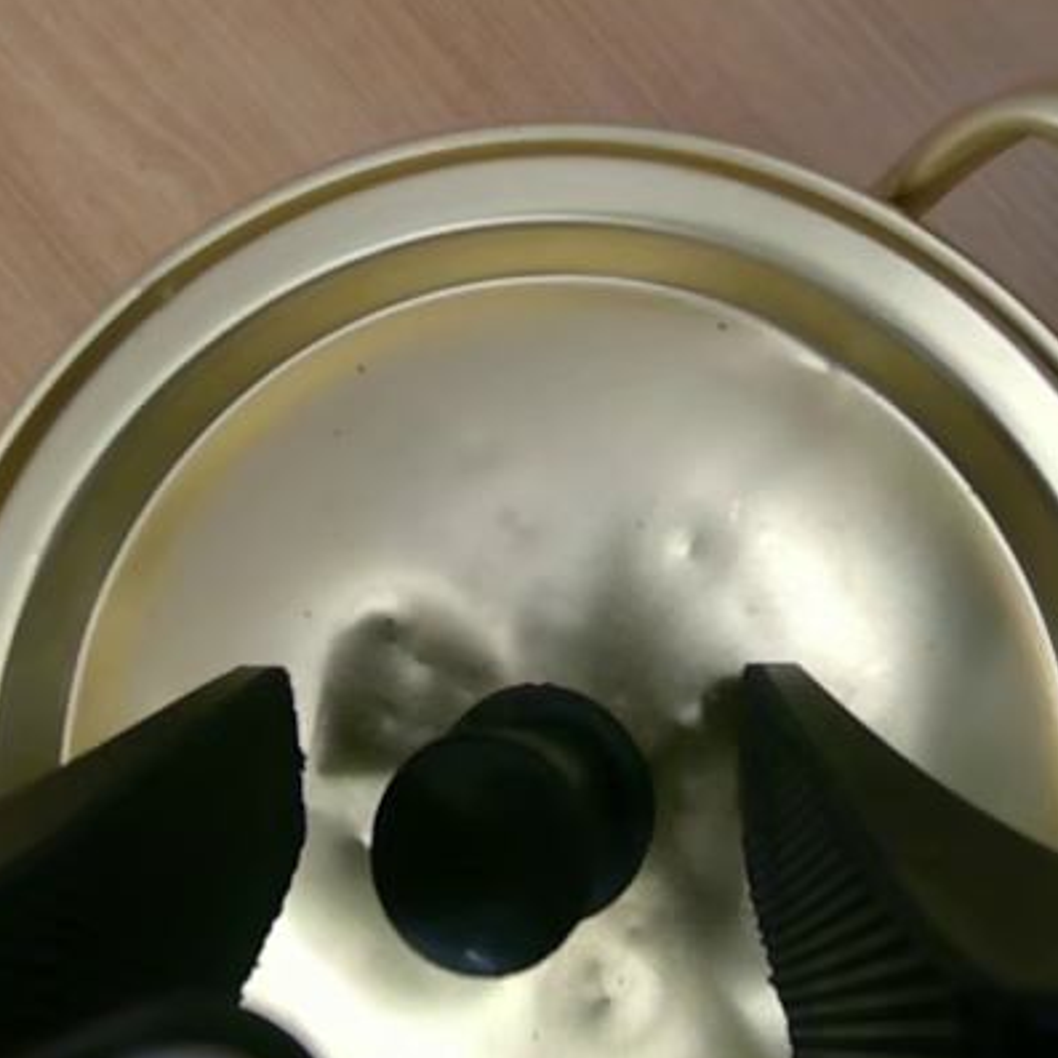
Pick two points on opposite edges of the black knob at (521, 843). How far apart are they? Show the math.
True size ≈ 2.3 cm
Edge pixels: (438, 742), (582, 916)
Apparent size = √((582 - 438)² + (916 - 742)²) = 226 px
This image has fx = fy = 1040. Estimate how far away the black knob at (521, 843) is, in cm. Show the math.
Depth = focal length × true size / apparent size = 1040 × 2.3 / 226 = 10.6 cm
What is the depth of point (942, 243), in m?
0.131
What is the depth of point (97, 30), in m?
0.229
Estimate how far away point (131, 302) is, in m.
0.139
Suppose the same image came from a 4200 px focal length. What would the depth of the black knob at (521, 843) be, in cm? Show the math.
Depth = focal length × true size / apparent size = 4200 × 2.3 / 226 = 42.7 cm
